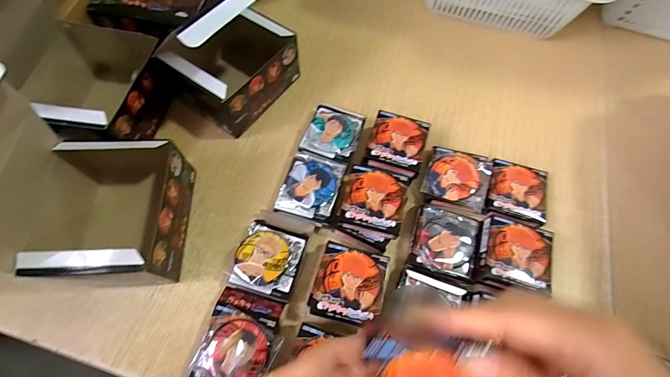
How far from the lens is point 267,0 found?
0.523 metres

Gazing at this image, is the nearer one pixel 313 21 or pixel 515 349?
pixel 515 349

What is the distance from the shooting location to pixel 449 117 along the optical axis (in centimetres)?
44.9

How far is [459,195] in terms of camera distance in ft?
1.210

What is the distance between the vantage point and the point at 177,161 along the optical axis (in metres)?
0.344

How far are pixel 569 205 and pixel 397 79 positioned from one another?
0.277m

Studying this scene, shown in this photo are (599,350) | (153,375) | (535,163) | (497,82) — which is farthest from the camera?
(497,82)

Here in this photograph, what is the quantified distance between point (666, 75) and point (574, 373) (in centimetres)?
59.9

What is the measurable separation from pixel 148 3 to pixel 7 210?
0.295 meters

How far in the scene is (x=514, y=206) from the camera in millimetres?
373

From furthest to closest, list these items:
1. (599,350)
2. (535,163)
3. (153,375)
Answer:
(535,163), (153,375), (599,350)

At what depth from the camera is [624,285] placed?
1.202 ft

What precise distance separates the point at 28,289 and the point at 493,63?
658 mm

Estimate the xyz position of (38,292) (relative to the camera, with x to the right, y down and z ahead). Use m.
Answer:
(-0.309, 0.109, 0.338)

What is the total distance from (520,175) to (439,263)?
0.157 metres

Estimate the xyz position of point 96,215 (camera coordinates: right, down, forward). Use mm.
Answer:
(-271, 31, 370)

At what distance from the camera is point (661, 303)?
35.5cm

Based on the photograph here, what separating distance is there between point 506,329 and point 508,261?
0.636ft

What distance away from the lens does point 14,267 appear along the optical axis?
10.79 inches

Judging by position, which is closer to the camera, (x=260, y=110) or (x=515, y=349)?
(x=515, y=349)

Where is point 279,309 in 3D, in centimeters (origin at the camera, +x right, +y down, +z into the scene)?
(-5.5, 12.1, 32.5)

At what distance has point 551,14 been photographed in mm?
460

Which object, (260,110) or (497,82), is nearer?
(260,110)
